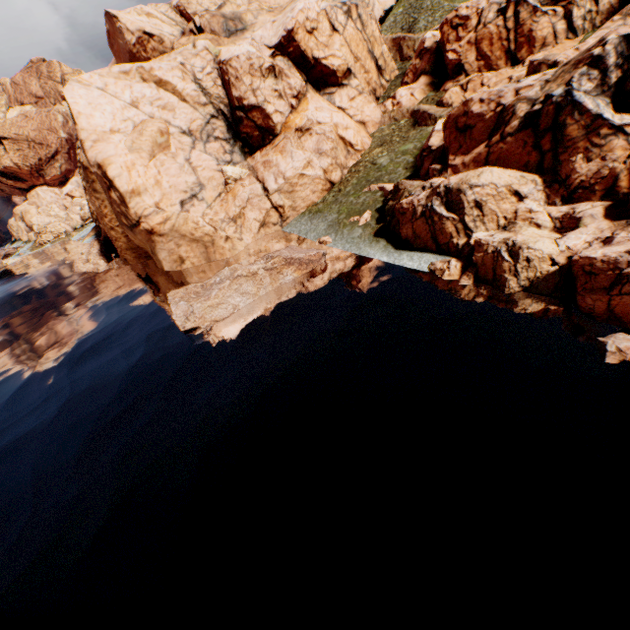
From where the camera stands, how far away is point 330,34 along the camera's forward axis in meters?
39.5

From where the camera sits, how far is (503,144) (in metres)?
19.7

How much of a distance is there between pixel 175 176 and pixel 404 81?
34.8 meters

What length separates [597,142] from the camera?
16078 millimetres

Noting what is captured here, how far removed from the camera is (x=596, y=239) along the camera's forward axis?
15.1 metres

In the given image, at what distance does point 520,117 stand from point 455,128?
524 centimetres

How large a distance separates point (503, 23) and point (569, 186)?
99.5ft

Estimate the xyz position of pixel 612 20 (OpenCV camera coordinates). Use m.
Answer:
(26.69, -26.43, 28.23)

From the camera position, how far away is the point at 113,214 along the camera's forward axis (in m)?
36.7

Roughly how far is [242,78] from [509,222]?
36161 mm

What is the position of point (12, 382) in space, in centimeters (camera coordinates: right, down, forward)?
(-2299, 512, 2392)

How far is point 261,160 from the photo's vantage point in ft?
132

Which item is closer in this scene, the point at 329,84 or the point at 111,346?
the point at 111,346

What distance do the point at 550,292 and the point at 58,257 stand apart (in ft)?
242

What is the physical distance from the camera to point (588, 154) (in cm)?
1639

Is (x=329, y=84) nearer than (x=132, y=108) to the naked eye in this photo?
No

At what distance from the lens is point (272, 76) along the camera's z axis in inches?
1492

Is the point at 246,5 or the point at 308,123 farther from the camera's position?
the point at 246,5

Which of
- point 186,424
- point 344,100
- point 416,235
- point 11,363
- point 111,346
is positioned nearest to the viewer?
point 186,424

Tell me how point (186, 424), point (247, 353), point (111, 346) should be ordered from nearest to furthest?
point (186, 424) < point (247, 353) < point (111, 346)

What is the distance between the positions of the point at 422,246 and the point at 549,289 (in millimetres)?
8398

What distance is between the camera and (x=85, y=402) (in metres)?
19.3

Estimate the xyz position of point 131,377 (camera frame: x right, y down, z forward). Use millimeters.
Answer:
(-11720, 3990, 20109)
